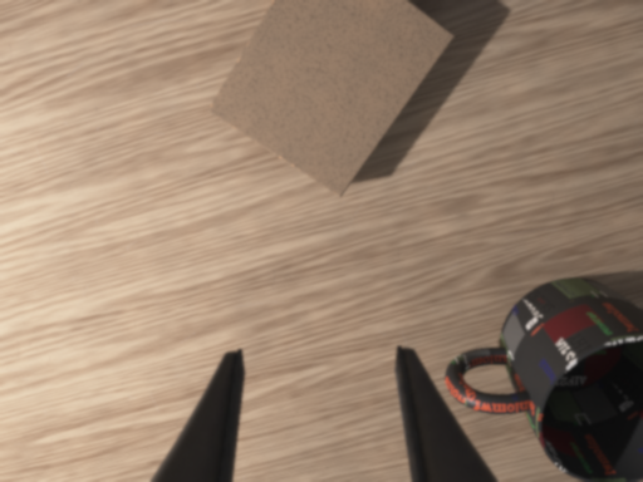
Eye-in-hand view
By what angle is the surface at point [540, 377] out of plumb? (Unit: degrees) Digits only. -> 0
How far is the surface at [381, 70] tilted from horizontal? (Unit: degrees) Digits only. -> 0
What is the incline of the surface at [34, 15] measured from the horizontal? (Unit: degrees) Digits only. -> 0
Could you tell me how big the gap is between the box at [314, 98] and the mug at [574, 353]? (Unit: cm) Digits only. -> 10.8
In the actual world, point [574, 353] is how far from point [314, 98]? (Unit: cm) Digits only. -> 16.6
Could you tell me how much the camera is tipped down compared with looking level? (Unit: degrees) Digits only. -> 69
